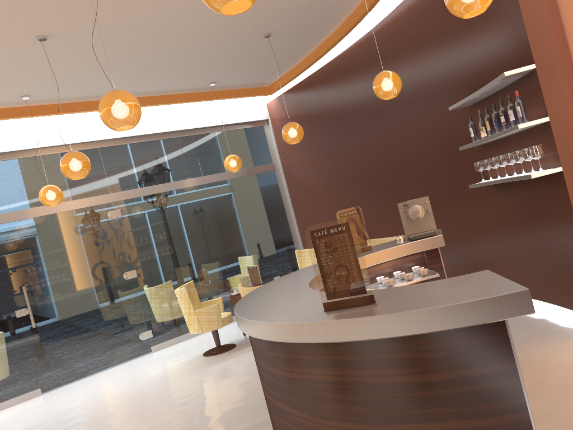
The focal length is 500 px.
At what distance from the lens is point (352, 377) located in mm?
2203

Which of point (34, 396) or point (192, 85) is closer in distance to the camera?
point (34, 396)

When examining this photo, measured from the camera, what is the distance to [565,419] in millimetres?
2956

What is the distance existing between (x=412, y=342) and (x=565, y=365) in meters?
2.31

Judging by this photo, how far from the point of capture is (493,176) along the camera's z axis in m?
5.30

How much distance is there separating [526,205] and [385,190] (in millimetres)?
2775

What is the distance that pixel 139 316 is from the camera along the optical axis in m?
7.92

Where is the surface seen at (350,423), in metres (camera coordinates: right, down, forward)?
(0.29, 0.94, 2.25)

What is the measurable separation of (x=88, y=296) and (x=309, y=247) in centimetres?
614

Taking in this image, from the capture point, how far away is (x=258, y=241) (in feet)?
30.5

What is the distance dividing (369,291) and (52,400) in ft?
19.4

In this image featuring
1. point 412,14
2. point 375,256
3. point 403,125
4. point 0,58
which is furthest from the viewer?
point 403,125

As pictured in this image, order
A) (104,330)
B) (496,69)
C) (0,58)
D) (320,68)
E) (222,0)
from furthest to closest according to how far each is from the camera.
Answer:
(320,68)
(104,330)
(0,58)
(496,69)
(222,0)

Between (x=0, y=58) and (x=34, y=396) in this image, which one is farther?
(x=34, y=396)

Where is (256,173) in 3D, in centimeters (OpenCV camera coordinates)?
(-58, -79, 946)

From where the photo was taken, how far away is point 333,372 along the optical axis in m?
2.27

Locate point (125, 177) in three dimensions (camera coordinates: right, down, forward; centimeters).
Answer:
(-264, -61, 811)

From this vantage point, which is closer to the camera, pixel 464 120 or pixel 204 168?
pixel 464 120

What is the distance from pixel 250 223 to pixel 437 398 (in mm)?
7370

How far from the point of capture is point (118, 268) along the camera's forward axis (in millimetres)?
7854

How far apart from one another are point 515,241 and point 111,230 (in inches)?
230

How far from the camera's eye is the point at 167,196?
27.7 feet

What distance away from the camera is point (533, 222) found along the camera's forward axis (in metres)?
4.80
